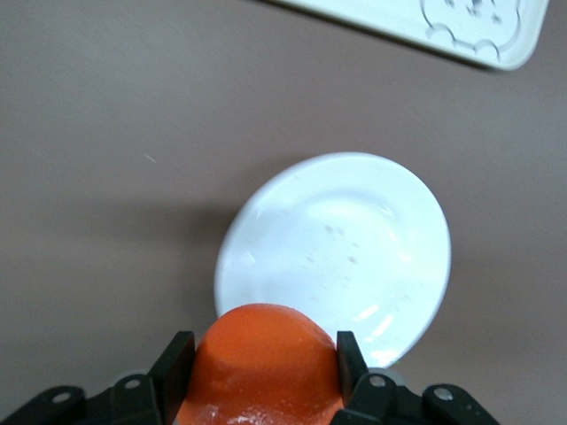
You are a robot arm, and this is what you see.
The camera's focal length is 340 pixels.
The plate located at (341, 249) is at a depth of thirty-three centimetres.
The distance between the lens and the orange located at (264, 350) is thirteen centimetres.
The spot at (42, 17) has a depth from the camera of twenty-three centimetres.
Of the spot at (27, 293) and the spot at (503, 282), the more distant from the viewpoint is the spot at (503, 282).
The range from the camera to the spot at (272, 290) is thirty-two centimetres.
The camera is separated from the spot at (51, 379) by twenty-eight centimetres.
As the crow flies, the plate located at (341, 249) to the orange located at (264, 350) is twenty-one centimetres.
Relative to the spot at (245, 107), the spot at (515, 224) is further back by twelve centimetres.
